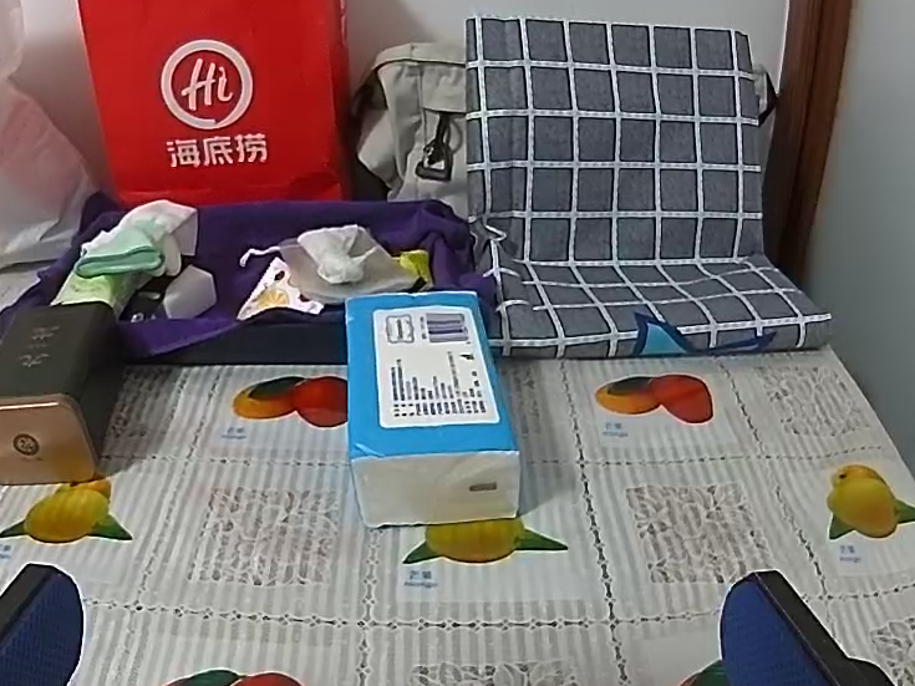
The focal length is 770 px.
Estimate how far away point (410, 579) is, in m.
0.390
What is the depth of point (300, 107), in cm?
66.0
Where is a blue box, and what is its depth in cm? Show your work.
Pixel: (432, 443)
Edge pixels: (349, 414), (503, 401)
Size in the image = √((503 - 349)² + (414 - 401)²) = 155 px
True size ≈ 8.5 cm
Distance = focal length · true size / size in the image = 770 · 8.5 / 155 = 42.2 cm
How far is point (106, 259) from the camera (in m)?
0.547
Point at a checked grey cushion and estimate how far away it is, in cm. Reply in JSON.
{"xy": [611, 146], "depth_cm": 61.8}
